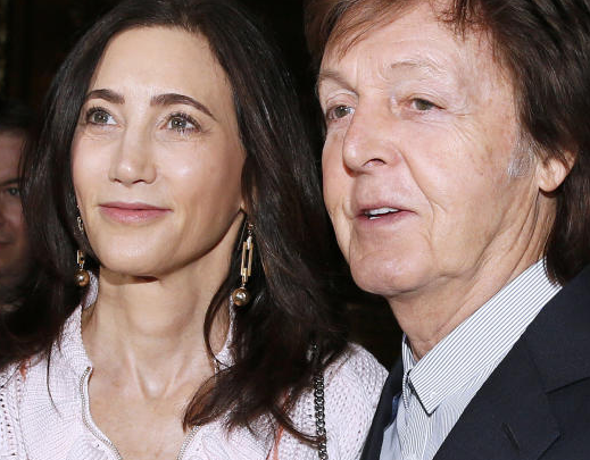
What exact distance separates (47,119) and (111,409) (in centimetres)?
51

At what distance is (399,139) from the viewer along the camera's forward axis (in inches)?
62.8

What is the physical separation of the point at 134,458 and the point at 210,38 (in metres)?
0.69

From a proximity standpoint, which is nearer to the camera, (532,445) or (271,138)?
(532,445)

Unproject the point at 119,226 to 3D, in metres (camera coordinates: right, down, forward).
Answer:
(-0.27, -0.01, 1.86)

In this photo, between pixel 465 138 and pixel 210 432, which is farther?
pixel 210 432

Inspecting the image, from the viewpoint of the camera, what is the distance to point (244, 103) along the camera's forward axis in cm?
198

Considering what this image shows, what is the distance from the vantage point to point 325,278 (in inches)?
84.4

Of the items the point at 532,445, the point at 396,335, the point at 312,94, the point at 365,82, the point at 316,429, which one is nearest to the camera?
the point at 532,445

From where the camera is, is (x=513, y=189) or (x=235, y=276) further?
(x=235, y=276)

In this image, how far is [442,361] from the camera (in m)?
1.61

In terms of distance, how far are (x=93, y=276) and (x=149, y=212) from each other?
310 millimetres

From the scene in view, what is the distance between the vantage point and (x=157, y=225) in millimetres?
1871

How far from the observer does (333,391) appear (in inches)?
79.3

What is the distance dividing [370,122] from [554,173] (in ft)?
0.86

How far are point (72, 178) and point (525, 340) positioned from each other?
2.85 ft

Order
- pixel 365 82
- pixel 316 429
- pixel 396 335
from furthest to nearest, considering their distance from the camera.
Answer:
pixel 396 335 > pixel 316 429 > pixel 365 82

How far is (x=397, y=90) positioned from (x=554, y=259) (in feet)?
1.04

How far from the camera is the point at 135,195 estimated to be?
185 centimetres

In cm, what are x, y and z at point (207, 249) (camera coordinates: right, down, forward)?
(-15, 3, 200)

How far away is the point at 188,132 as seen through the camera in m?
1.91

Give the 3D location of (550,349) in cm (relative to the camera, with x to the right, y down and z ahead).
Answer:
(32, 15, 148)

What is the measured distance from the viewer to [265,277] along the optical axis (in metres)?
2.15
